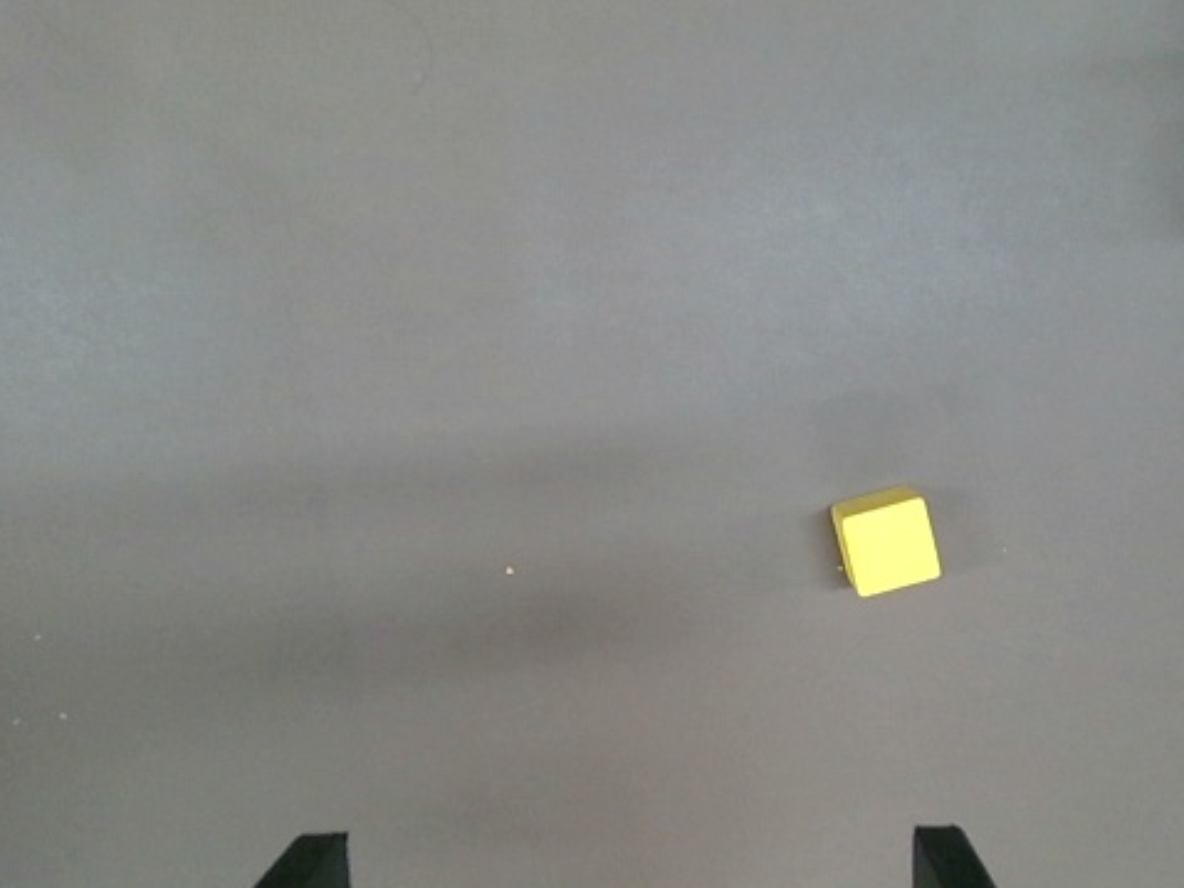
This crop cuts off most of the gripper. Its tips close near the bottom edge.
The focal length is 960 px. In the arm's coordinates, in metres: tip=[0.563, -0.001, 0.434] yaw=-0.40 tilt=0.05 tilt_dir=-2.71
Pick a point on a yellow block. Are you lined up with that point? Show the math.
Yellow block: at (883, 530)
Going straight down, the gripper lands at: (695, 487)
Error right in the picture ~ 0.109 m
Error up in the picture ~ -0.019 m
Picture right, in the arm's axes = (cos(yaw), sin(yaw)) = (cos(-0.40), sin(-0.40)) = (0.921, -0.389)
Picture up, in the arm's axes = (-sin(yaw), cos(yaw)) = (0.389, 0.921)
Move = error right * picture right + error up * picture up = 0.109 * (0.921, -0.389) + (-0.019) * (0.389, 0.921) = (0.093, -0.060) m
Goal = tip + move = (0.563, -0.001) + (0.093, -0.060) = (0.656, -0.061) m
Distance to move = sqrt(0.093**2 + (-0.060)**2) = 0.111 m
Lined up (within 0.02 m)? 0.111 >= 0.02, so no
